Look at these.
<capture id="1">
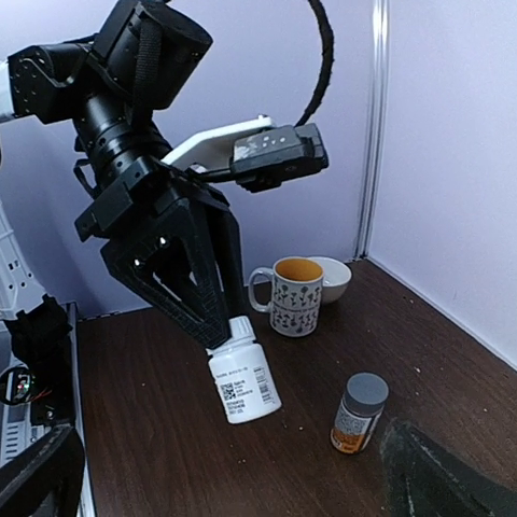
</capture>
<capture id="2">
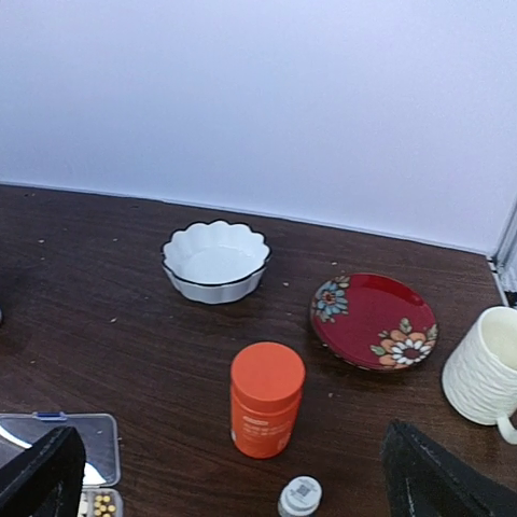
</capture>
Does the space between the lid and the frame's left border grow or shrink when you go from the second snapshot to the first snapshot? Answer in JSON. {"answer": "grow"}
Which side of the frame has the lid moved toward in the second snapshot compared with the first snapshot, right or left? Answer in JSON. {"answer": "left"}
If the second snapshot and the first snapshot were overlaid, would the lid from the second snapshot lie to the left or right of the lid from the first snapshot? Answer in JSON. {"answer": "left"}
